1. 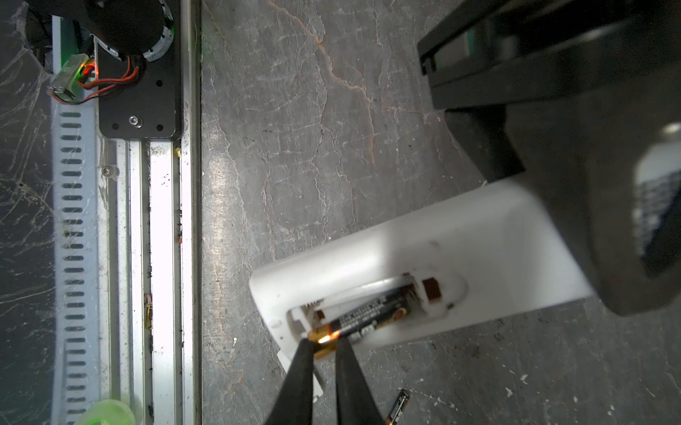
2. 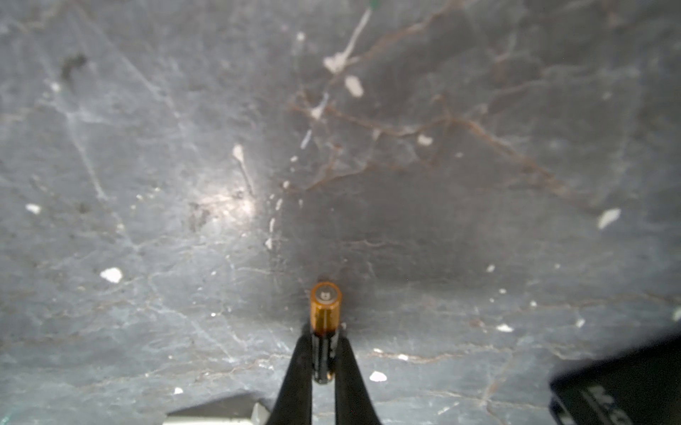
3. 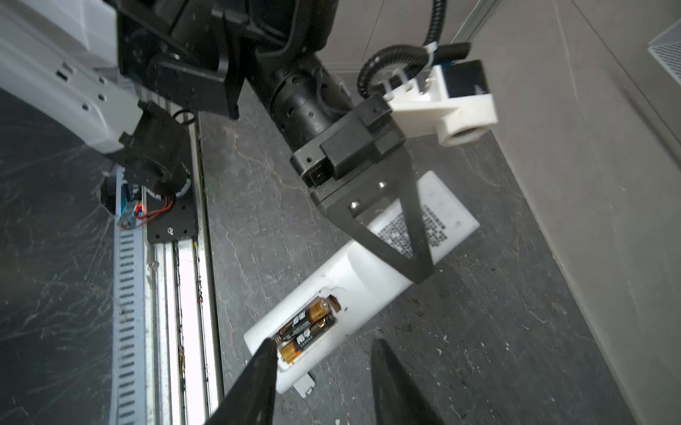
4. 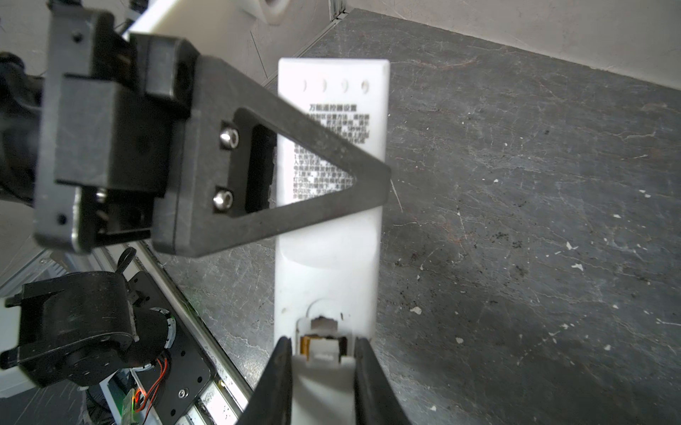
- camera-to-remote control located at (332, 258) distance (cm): 10
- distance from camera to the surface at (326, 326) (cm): 10
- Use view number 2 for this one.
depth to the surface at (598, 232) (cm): 7
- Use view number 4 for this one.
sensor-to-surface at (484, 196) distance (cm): 34
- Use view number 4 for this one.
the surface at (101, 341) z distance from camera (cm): 21
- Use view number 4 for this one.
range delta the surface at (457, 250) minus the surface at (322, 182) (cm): 21
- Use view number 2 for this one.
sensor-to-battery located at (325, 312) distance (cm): 8
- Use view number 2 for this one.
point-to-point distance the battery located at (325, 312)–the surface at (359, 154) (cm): 5
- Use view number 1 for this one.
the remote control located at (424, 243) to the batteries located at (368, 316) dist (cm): 4
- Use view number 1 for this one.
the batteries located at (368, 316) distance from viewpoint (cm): 9
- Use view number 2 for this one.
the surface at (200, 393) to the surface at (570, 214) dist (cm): 16
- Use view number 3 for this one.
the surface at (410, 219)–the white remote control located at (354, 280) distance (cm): 5
